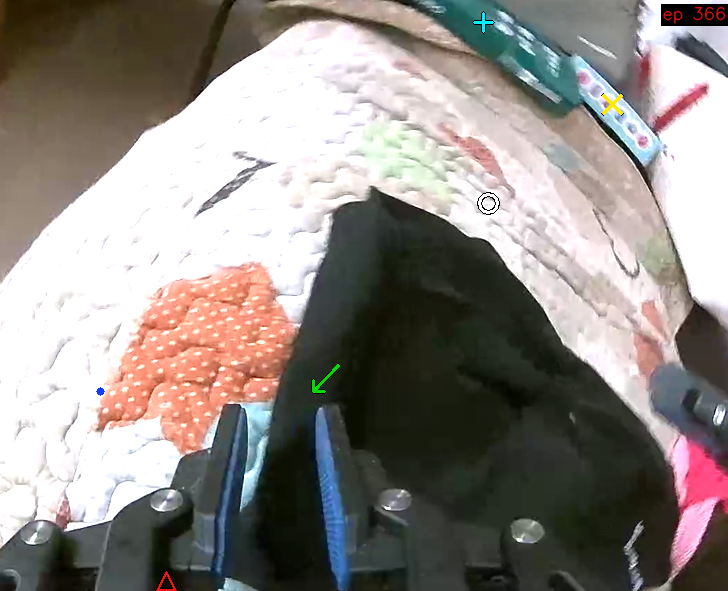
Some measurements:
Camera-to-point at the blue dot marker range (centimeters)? 14 centimetres
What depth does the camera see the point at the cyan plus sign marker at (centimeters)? 47 centimetres
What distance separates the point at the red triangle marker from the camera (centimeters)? 6 centimetres
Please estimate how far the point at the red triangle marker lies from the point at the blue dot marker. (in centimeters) 11 centimetres
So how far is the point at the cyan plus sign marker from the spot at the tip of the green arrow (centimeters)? 54 centimetres
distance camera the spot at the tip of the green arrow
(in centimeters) 16 centimetres
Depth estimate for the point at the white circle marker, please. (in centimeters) 37 centimetres
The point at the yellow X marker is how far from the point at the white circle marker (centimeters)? 45 centimetres
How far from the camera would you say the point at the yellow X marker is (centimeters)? 59 centimetres
